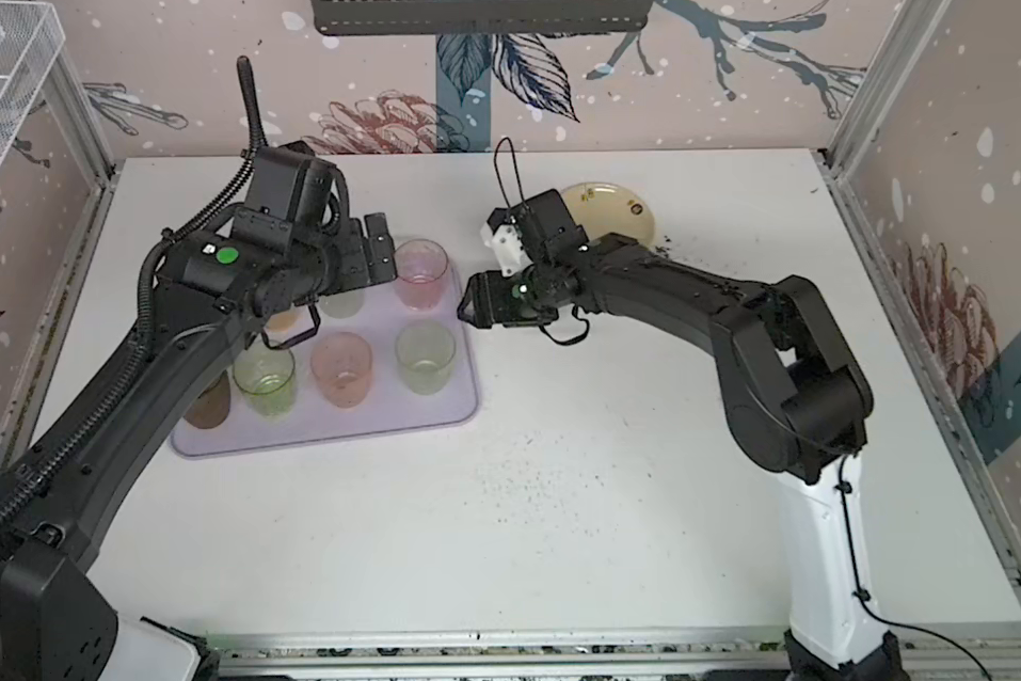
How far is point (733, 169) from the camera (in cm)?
122.9
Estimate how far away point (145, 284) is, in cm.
53.1
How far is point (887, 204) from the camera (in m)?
1.152
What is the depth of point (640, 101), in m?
1.194
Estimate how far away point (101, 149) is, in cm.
123.2
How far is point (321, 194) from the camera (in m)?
0.626
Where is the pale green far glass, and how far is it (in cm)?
(426, 352), 99.2 cm
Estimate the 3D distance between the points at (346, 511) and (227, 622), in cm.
16.4
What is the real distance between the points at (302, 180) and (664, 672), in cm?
61.4
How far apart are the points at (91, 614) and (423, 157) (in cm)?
90.1
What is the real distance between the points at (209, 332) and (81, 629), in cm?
18.1
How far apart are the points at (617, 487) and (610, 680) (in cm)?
19.8
